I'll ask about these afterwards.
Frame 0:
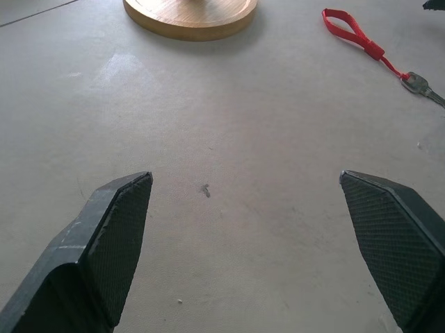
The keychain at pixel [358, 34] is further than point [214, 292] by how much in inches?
5.0 inches.

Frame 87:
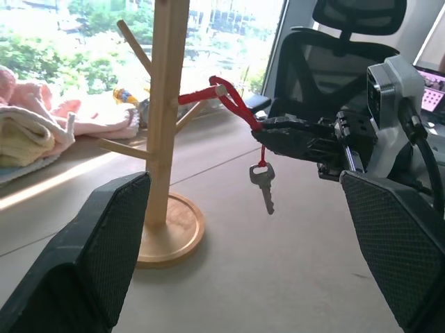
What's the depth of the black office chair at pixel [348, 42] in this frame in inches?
37.3 inches.

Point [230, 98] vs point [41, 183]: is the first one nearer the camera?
Yes.

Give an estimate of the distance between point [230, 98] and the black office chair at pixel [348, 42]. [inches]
35.4 inches.

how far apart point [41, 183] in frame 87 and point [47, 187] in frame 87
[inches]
0.6 inches.

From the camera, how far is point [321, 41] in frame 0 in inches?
10.3 inches.

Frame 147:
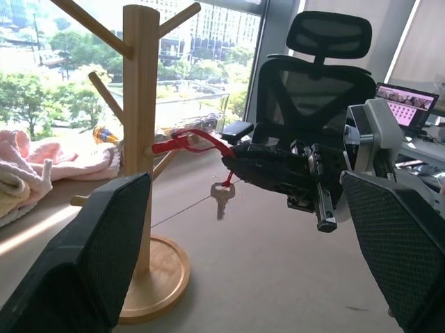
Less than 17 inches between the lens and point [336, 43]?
No.

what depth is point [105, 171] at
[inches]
21.9 inches.

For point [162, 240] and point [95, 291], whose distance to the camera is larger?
Point [162, 240].

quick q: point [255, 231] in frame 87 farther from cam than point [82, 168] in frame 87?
No.

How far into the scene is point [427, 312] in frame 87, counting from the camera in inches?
2.4 inches.

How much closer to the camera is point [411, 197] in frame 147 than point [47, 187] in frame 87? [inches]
12.4 inches.

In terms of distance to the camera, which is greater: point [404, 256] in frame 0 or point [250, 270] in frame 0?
Point [250, 270] in frame 0.

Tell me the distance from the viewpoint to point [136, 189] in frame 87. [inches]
3.4 inches.

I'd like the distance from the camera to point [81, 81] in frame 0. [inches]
7.9 inches.

